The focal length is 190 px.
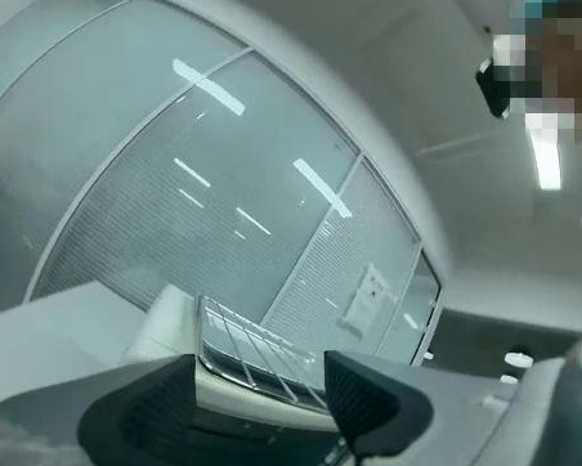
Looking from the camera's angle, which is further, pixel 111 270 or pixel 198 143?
pixel 198 143

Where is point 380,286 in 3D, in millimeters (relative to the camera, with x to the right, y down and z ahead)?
(693, 394, 1419)

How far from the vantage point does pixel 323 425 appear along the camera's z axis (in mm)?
148

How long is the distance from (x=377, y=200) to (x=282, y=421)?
1.565 metres

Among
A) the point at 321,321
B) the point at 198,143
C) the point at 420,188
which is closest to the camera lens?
the point at 198,143

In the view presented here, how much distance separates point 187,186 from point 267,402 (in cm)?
91.4

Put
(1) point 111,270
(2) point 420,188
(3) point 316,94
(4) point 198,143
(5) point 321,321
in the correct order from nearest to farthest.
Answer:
(1) point 111,270 → (4) point 198,143 → (5) point 321,321 → (3) point 316,94 → (2) point 420,188

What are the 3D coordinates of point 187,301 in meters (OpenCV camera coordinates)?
(-0.164, 0.109, 0.268)

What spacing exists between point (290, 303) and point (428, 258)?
1654mm

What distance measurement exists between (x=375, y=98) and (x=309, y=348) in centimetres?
217.1

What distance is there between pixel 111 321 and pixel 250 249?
2.197ft

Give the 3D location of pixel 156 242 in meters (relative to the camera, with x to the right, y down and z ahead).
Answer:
(-0.590, 0.032, 0.730)

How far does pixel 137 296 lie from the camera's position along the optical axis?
0.661 m

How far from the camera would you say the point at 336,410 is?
7.0cm

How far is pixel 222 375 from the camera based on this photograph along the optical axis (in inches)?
4.60

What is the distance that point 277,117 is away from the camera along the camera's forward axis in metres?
1.100

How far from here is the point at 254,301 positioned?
92.8cm

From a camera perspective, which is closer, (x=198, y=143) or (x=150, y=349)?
(x=150, y=349)

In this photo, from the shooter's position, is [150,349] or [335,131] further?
[335,131]

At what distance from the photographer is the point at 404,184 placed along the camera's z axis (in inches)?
66.55

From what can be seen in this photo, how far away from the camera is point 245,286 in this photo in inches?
35.94

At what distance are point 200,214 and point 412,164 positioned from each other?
2.001 meters

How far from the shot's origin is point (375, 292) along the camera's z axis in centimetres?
138.4
